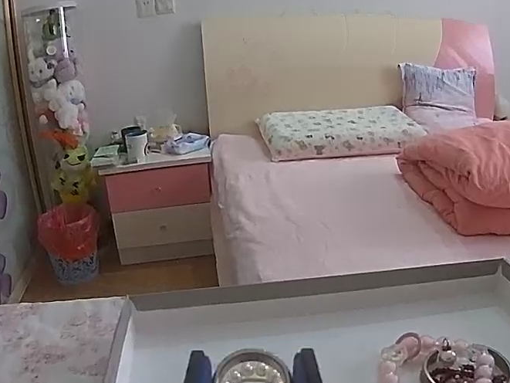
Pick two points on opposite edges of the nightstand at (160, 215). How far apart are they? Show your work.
Actual span ~ 46.1 cm
Edge pixels: (153, 153), (165, 259)
Apparent span = sqrt((165 - 153)**2 + (259 - 153)**2) = 107 px
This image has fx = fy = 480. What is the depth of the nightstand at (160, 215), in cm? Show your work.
Depth = focal length * actual span / apparent span = 480 * 46.1 / 107 = 206.8 cm
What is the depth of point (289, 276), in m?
1.05
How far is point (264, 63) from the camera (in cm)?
202.7
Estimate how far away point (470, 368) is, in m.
0.28
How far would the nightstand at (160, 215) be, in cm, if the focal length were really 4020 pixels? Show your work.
Depth = focal length * actual span / apparent span = 4020 * 46.1 / 107 = 1732.0 cm
